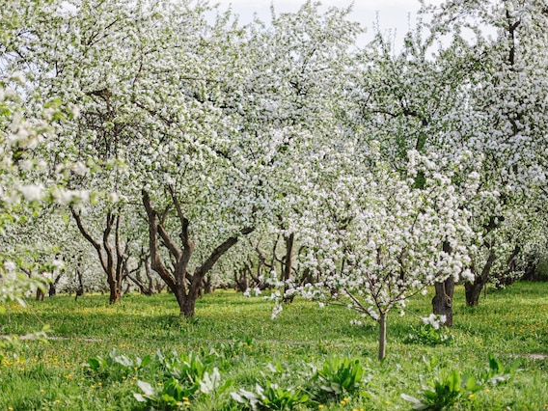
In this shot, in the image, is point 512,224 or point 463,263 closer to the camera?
point 463,263

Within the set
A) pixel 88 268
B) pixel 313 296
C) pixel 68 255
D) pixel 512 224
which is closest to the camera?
pixel 313 296

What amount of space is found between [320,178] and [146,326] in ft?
28.6

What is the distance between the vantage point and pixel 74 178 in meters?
17.0

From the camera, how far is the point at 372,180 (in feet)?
41.6

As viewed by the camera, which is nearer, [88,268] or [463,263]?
[463,263]

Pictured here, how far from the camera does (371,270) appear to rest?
11.6 meters

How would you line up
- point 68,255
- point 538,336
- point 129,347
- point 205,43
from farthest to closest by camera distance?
point 68,255 > point 205,43 > point 538,336 > point 129,347

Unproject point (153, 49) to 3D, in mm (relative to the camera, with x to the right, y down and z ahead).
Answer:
(-3476, -4508, 16752)

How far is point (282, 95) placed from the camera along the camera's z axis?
22.9 m

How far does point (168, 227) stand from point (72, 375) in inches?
801

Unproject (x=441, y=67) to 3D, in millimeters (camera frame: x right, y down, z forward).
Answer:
(6255, -5176, 21789)

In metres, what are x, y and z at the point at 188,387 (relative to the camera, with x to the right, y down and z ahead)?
(-1.31, 2.79, 8.91)

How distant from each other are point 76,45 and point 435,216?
9.95m

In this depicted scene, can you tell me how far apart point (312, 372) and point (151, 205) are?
14935mm

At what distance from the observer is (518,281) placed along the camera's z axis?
2133 inches

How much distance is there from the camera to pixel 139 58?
54.3ft

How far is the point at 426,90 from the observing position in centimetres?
2144

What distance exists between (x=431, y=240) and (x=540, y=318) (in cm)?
1310

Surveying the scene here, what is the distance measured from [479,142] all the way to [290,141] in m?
6.25

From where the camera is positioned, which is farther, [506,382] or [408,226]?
[408,226]

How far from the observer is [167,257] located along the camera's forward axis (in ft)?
134

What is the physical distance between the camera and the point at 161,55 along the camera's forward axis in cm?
1705
